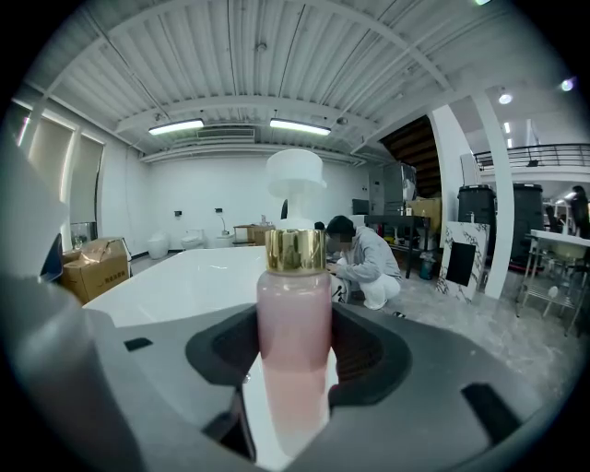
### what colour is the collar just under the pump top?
the collar is a shiny gold colour.

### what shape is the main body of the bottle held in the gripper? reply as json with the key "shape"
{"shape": "cylinder"}

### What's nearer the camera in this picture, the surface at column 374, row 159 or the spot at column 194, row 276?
the spot at column 194, row 276

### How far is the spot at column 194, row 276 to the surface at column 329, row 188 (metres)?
3.97 metres

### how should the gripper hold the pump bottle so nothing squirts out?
by the body, without pressing the pump

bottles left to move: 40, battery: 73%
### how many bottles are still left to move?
40 bottles

